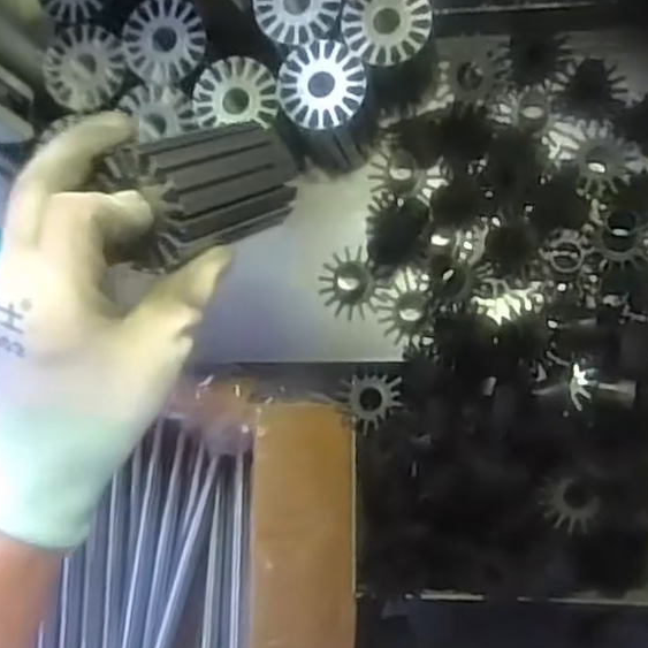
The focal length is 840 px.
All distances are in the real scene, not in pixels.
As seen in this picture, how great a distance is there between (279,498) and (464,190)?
0.788ft

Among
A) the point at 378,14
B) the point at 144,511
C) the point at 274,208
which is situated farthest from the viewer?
the point at 144,511

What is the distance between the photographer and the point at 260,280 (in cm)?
58.5

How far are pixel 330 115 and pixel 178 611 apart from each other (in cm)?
40.6

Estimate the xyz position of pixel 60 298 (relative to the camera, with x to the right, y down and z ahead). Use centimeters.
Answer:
(-9.7, -0.8, 32.7)

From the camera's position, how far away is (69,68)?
1.836ft

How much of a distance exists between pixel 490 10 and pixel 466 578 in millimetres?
378

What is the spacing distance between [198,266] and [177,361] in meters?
0.042

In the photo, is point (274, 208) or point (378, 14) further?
point (378, 14)

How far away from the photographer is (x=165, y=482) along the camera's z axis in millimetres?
687

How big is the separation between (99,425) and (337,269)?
262mm

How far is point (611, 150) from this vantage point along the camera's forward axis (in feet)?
1.773

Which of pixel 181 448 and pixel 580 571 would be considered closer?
pixel 580 571

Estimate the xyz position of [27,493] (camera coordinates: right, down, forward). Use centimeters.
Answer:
(-12.2, 7.1, 35.7)

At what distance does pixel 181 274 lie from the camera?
37.0 centimetres

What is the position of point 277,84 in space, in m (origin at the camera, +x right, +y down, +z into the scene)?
(-0.026, -0.142, 0.525)

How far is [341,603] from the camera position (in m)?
0.587

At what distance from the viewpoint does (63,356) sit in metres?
0.333

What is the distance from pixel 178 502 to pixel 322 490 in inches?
6.03

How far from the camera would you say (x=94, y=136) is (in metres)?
0.360

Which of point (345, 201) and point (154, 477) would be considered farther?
point (154, 477)

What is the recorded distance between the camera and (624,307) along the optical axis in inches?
20.80

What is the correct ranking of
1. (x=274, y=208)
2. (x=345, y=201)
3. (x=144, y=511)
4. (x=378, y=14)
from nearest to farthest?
1. (x=274, y=208)
2. (x=378, y=14)
3. (x=345, y=201)
4. (x=144, y=511)
